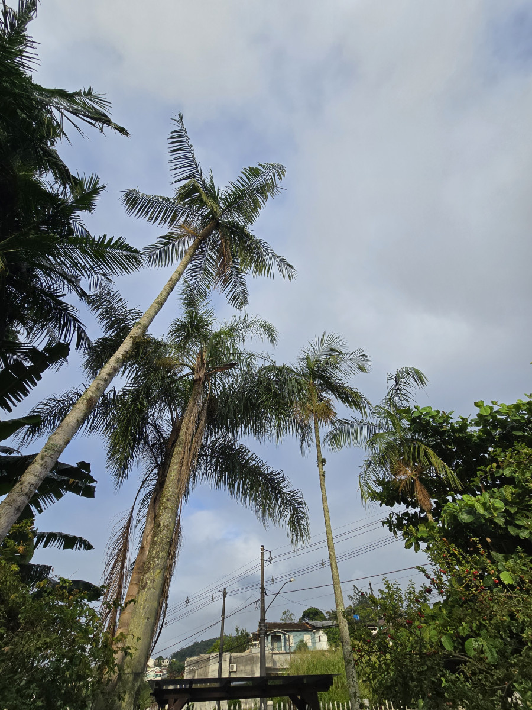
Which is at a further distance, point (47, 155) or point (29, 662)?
point (47, 155)

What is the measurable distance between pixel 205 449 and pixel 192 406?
2361mm

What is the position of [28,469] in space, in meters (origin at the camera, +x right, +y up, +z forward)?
(-2.78, -1.33, 4.67)

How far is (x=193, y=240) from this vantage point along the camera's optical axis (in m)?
9.71

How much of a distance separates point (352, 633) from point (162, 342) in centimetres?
635

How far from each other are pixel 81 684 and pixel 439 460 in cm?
497

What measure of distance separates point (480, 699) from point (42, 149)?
931 centimetres

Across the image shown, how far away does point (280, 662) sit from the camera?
28750mm

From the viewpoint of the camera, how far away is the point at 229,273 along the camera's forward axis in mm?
10289

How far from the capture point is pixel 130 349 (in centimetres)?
667

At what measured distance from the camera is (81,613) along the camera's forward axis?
3.99 metres

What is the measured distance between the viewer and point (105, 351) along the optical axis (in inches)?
385

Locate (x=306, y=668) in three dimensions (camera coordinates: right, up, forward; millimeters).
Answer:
(1540, -11928, 15227)

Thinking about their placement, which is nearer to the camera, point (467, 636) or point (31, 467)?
point (467, 636)

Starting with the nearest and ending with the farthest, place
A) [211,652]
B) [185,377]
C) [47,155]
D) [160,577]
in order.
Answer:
[160,577] < [47,155] < [185,377] < [211,652]

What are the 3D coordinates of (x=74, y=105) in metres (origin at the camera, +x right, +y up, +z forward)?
(-2.98, 3.88, 6.22)

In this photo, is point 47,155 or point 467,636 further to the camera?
point 47,155

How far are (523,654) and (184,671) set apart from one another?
157ft

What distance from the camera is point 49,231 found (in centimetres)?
720

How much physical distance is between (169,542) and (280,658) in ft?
99.3

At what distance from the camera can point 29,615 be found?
12.4ft

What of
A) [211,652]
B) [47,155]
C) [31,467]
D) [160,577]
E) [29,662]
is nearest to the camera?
[29,662]

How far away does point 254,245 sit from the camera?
10.2 m
